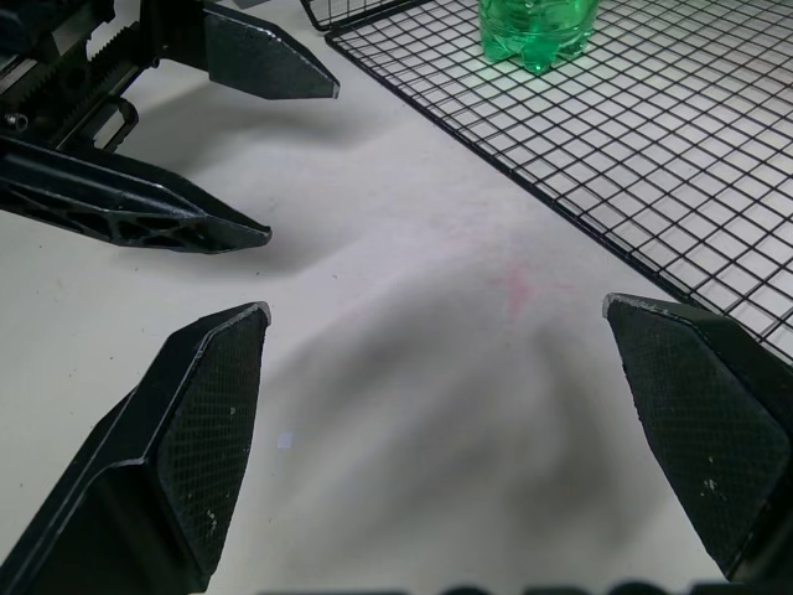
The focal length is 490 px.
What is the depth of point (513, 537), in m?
0.12
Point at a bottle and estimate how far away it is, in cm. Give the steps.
Location: (543, 31)
Edge pixels: (482, 37), (589, 37)
Size in pixels = 589 - 482 = 107 px
Real size: about 5.5 cm
Distance = focal length * real size / size in pixels = 490 * 5.5 / 107 = 25.2 cm
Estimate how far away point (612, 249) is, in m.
0.18
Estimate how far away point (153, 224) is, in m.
0.13
